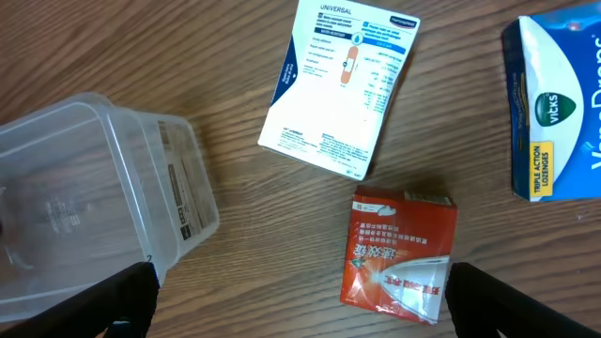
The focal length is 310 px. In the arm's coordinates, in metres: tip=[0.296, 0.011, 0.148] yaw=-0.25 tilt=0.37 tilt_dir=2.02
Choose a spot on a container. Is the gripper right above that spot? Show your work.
Container: at (107, 201)
Where the gripper would land: (346, 183)
Error right in the picture ≈ -0.250 m
Error up in the picture ≈ -0.035 m
Picture right, in the arm's axes = (cos(yaw), sin(yaw)) = (cos(-0.25), sin(-0.25)) = (0.969, -0.247)
Picture up, in the arm's axes = (-sin(yaw), cos(yaw)) = (0.247, 0.969)
Move = error right * picture right + error up * picture up = -0.250 * (0.969, -0.247) + (-0.035) * (0.247, 0.969) = (-0.251, 0.028) m
Target = tip + move = (0.296, 0.011) + (-0.251, 0.028) = (0.045, 0.039) m
Distance to move = sqrt((-0.251)^2 + 0.028^2) = 0.253 m
Lined up (within 0.02 m)? 0.253 >= 0.02, so no
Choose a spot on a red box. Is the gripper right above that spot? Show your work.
Red box: at (404, 222)
Where the gripper would land: (346, 183)
Error right in the picture ≈ 0.043 m
Error up in the picture ≈ -0.020 m
Picture right, in the arm's axes = (cos(yaw), sin(yaw)) = (cos(-0.25), sin(-0.25)) = (0.969, -0.247)
Picture up, in the arm's axes = (-sin(yaw), cos(yaw)) = (0.247, 0.969)
Move = error right * picture right + error up * picture up = 0.043 * (0.969, -0.247) + (-0.020) * (0.247, 0.969) = (0.037, -0.030) m
Target = tip + move = (0.296, 0.011) + (0.037, -0.030) = (0.333, -0.019) m
Distance to move = sqrt(0.037^2 + (-0.030)^2) = 0.048 m
Lined up (within 0.02 m)? 0.048 >= 0.02, so no
